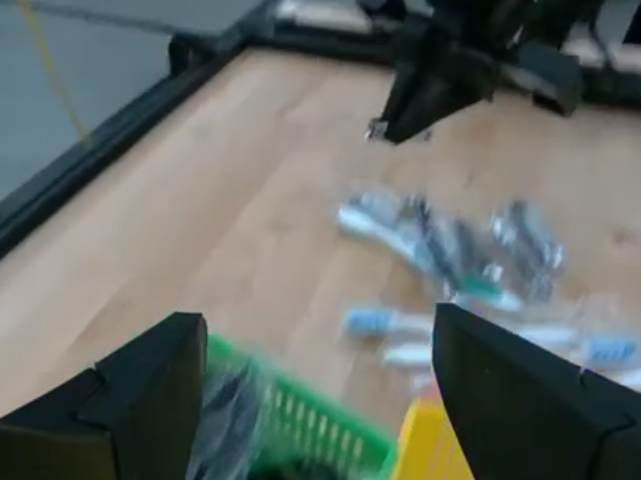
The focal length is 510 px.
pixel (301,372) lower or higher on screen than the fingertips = lower
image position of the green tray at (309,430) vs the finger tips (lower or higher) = lower
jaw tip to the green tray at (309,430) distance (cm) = 18.6
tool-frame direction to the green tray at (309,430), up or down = down
